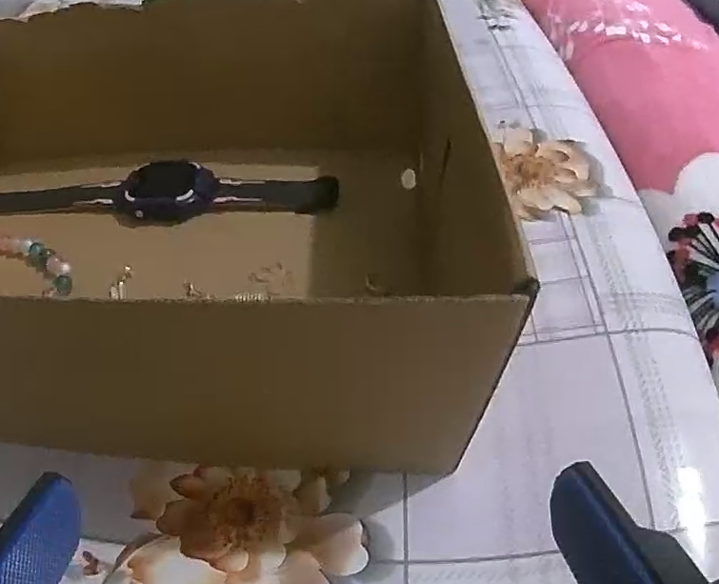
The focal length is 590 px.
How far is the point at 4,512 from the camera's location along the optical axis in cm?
20.2

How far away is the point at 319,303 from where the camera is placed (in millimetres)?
143

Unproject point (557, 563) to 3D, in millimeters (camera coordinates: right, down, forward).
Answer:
(77, 102, 198)

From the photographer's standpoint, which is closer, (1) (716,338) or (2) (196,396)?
(2) (196,396)

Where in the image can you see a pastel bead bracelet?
(12, 261)

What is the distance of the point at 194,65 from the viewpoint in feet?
1.028

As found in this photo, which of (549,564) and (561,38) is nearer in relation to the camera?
(549,564)

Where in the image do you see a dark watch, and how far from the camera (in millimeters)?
(166, 194), 310 millimeters

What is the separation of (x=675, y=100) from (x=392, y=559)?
0.375 metres

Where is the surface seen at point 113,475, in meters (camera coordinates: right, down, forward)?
(-0.101, 0.076, 0.219)

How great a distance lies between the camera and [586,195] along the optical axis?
32.2 centimetres

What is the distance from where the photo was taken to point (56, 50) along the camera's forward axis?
0.297m

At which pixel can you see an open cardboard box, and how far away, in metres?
(166, 379), 0.173 metres

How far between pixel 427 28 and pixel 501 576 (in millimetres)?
268

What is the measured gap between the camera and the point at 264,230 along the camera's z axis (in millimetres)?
312

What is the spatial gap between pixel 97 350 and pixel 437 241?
0.159 metres

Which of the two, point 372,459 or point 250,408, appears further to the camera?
point 372,459

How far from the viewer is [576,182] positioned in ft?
1.083

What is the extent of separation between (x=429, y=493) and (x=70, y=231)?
0.798 feet

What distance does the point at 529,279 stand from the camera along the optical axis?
0.146 meters
